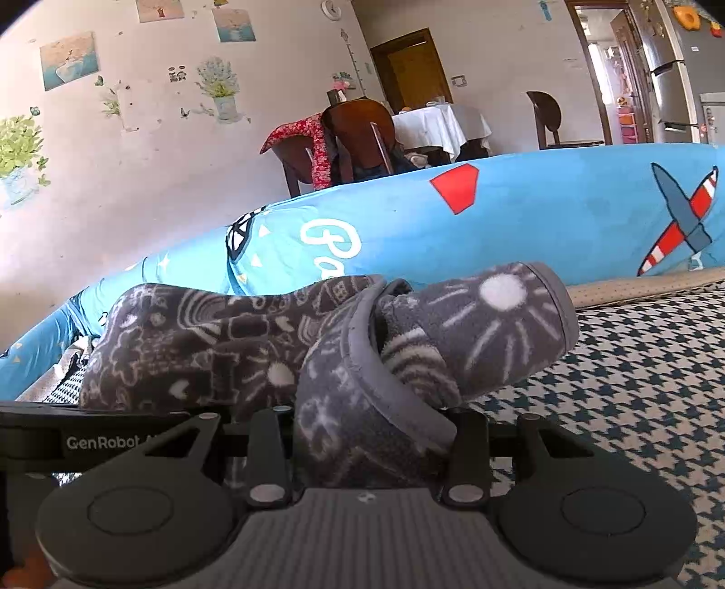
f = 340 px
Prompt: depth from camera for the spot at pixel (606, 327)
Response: About 27.1 cm.

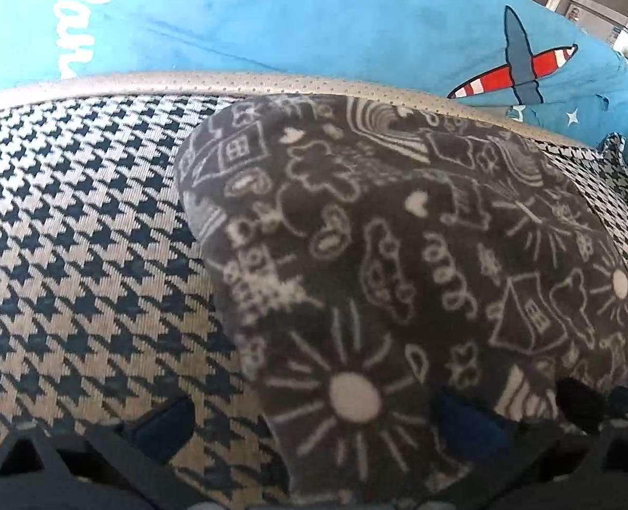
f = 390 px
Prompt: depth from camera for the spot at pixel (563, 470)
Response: About 7.0 cm.

